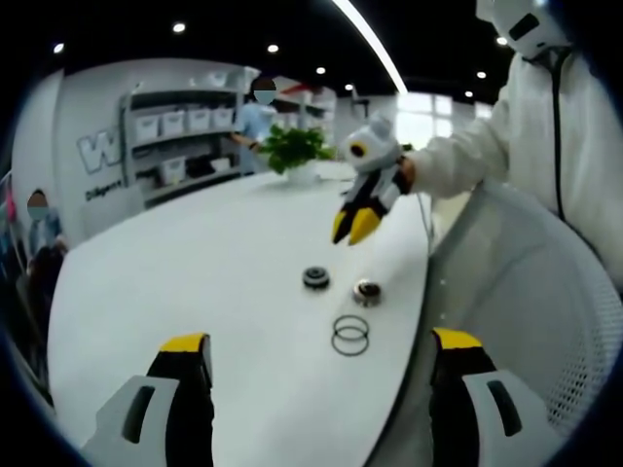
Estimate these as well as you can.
[request] I want to know how far the potted plant seen at (297, 146) is from the camera.
[reply] ~852 mm.
[request] Where along the depth axis is the point at (455, 173), counting from the camera?
[reply] ~283 mm.
[request] How far back from the lens is the point at (396, 98)?
[reply] ~3985 mm.
